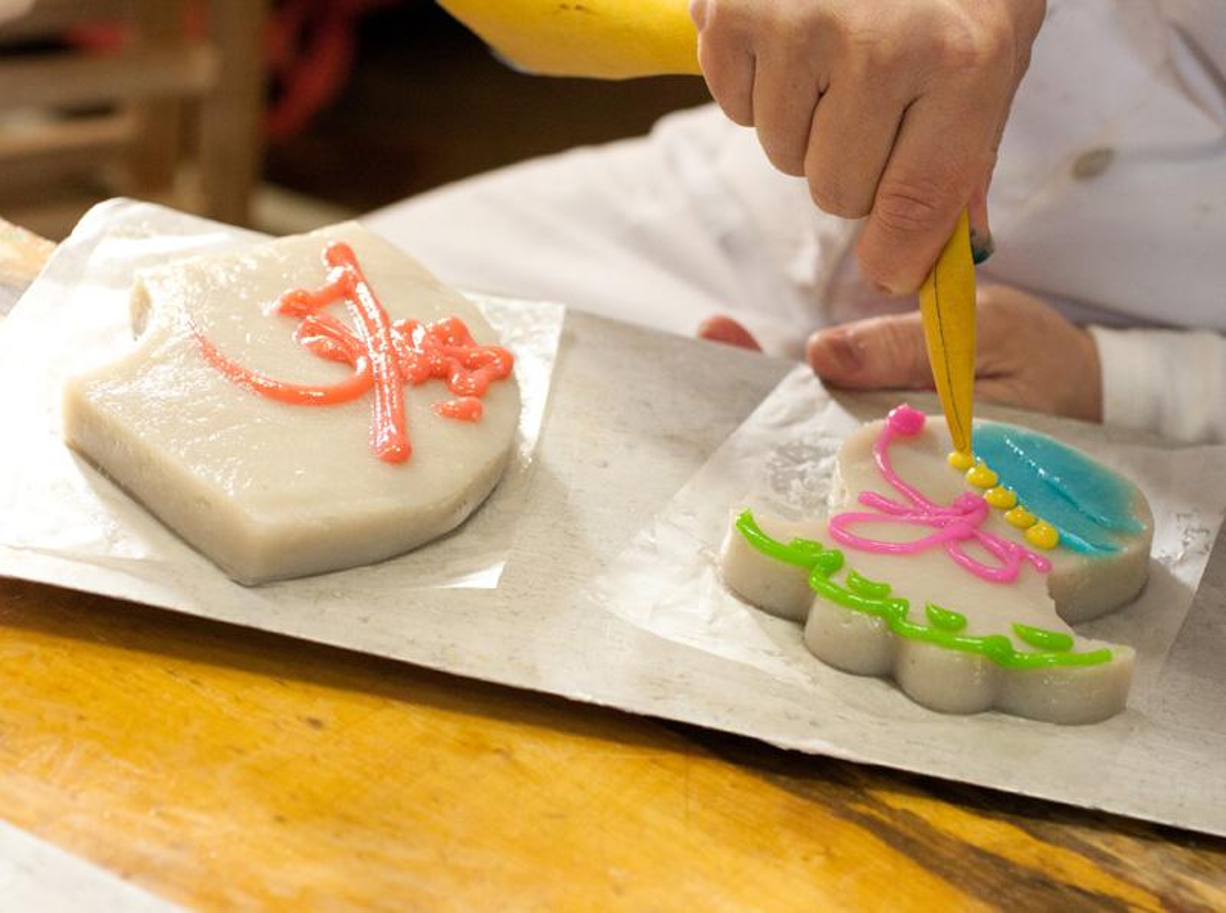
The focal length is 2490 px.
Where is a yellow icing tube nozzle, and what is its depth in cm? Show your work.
Location: (953, 330)
Edges: (960, 452), (963, 210)
Span in pixels = sqrt((963 - 960)**2 + (452 - 210)**2) = 242 px
True span ~ 7.3 cm
Distance = focal length * true span / span in pixels = 2490 * 7.3 / 242 = 75.1 cm
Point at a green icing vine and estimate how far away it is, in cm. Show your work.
Location: (901, 605)
Edges: (736, 526), (1110, 661)
Span in pixels = sqrt((1110 - 736)**2 + (661 - 526)**2) = 398 px
True span ~ 11.2 cm
Distance = focal length * true span / span in pixels = 2490 * 11.2 / 398 = 70.1 cm
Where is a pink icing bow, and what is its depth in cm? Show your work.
Location: (930, 517)
Edges: (872, 451), (1045, 572)
Span in pixels = sqrt((1045 - 872)**2 + (572 - 451)**2) = 211 px
True span ~ 6.3 cm
Distance = focal length * true span / span in pixels = 2490 * 6.3 / 211 = 74.3 cm
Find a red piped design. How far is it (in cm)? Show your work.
Location: (374, 356)
Edges: (193, 328), (506, 377)
Span in pixels = sqrt((506 - 193)**2 + (377 - 328)**2) = 317 px
True span ~ 9.7 cm
Distance = focal length * true span / span in pixels = 2490 * 9.7 / 317 = 76.2 cm
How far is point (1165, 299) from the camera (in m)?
0.890
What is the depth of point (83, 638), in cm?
67.6
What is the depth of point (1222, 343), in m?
0.876
